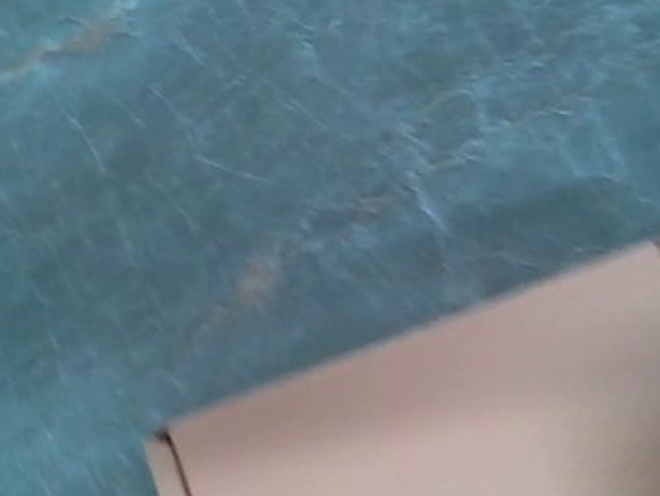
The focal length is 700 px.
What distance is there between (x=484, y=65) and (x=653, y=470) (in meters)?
0.144

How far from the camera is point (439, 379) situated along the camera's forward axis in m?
0.175

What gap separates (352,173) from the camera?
0.234m

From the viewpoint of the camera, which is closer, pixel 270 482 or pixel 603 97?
pixel 270 482

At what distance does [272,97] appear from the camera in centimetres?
23.8

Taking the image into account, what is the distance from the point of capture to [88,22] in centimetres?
23.8

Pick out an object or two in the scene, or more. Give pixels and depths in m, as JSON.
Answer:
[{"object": "box", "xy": [468, 479], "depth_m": 0.169}]

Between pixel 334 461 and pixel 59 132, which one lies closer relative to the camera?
pixel 334 461

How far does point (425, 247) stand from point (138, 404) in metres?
0.103

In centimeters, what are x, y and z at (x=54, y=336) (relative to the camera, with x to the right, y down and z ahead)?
(-8.4, 2.7, 21.0)

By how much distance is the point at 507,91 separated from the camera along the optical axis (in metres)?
0.248

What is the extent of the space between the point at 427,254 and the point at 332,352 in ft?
0.147

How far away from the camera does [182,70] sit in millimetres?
237

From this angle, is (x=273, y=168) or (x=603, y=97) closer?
(x=273, y=168)

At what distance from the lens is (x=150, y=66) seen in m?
0.237

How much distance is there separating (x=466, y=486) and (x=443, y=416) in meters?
0.018

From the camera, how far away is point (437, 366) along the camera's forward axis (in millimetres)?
176

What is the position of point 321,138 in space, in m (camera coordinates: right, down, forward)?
(-0.003, -0.036, 0.236)
